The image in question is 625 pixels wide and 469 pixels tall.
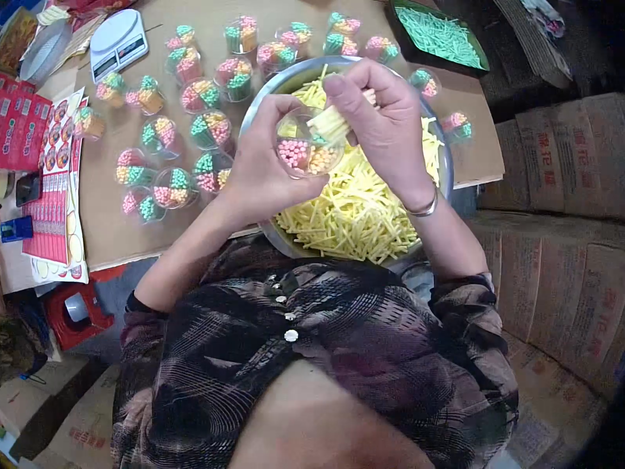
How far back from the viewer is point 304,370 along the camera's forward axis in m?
0.176

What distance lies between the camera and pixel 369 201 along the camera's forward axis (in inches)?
12.39

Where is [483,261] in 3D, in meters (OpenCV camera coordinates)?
(0.230, 0.035, 0.260)

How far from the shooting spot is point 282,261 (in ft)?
0.951

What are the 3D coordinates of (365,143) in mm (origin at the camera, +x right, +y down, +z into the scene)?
(39, -65, 160)

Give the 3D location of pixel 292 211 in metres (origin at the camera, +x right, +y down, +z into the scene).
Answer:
(-0.027, -0.031, 0.327)

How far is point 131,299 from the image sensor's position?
0.250 meters

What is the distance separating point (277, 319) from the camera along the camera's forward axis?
0.626 feet

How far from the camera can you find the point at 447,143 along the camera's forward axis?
34.1 cm

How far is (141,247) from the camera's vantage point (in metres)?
0.343

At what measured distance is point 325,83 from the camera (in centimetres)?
13.3

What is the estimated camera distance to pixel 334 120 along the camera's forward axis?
0.161m
